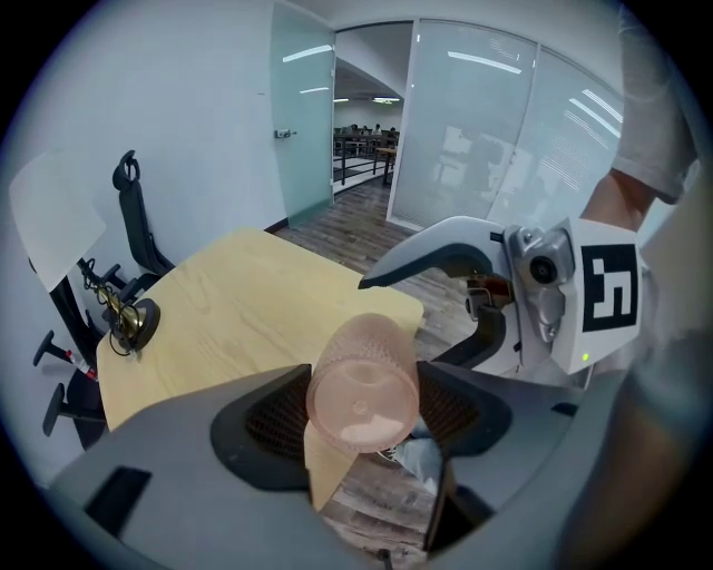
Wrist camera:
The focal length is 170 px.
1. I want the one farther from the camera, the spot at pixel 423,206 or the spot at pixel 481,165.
spot at pixel 423,206
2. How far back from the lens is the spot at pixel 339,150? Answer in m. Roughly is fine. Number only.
2.7
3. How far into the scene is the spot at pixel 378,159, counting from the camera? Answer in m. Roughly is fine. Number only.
3.5
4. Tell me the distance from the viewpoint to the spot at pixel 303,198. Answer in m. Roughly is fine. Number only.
1.8
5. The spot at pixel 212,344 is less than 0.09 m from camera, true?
No
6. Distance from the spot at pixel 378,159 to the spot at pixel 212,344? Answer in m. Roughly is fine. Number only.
4.6
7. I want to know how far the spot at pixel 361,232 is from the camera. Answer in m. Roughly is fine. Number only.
1.9
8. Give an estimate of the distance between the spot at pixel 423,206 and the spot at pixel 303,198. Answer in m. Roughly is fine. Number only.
1.4
